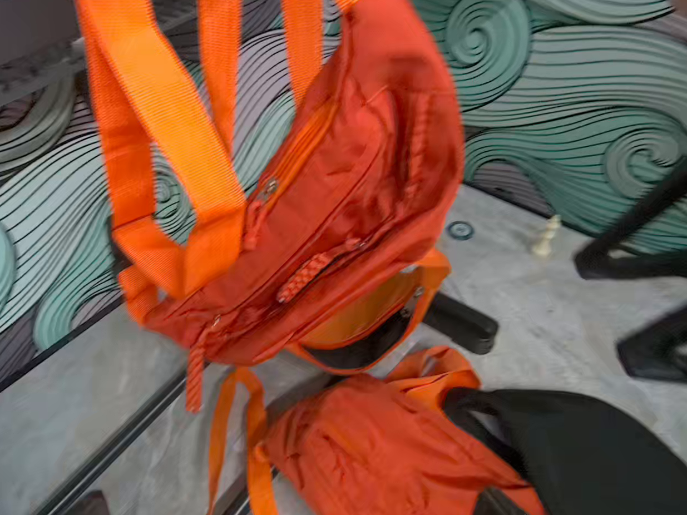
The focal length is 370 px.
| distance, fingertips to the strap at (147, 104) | 195 mm. |
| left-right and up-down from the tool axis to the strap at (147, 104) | Left by 77 mm and up by 80 mm. |
